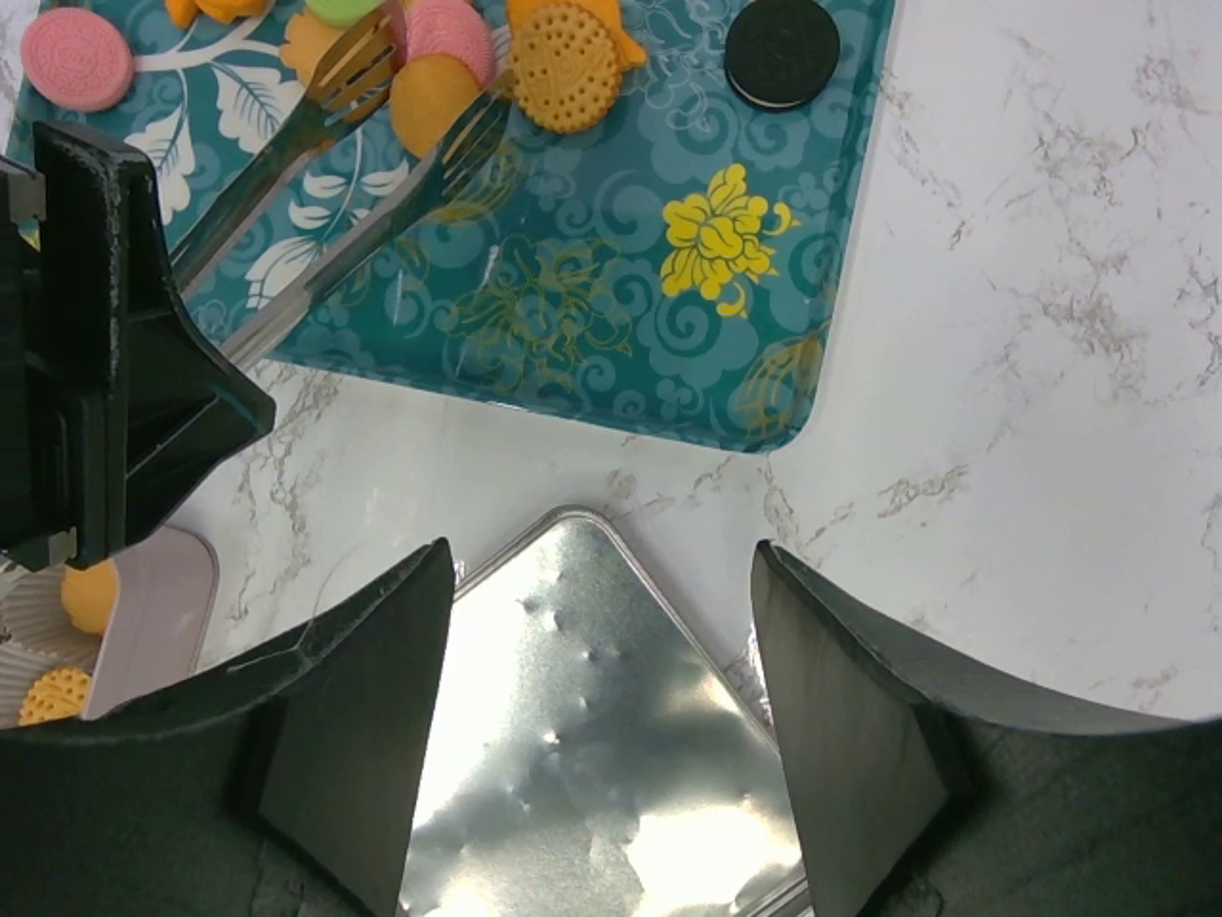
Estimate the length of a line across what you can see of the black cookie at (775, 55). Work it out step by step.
Physical size ~ 4.5 cm
Opposite edges: (726, 55), (839, 55)
Size in the image = 839 - 726 = 113 px
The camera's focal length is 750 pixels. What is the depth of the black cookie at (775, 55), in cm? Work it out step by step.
Distance from the camera = focal length * physical size / size in the image = 750 * 4.5 / 113 = 29.9 cm
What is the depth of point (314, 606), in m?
0.330
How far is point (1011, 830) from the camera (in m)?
0.056
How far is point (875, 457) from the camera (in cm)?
30.5
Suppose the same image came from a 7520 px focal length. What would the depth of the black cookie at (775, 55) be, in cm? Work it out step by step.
Distance from the camera = focal length * physical size / size in the image = 7520 * 4.5 / 113 = 299.5 cm
